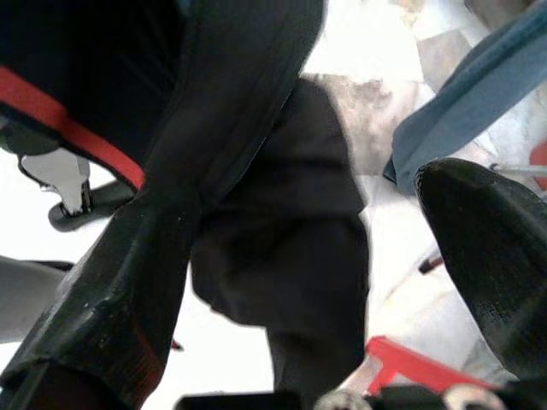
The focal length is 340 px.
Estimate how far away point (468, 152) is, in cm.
93.9
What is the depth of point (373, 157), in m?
0.88
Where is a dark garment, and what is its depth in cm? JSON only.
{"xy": [506, 66], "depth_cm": 43.8}
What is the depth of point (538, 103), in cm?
104.5
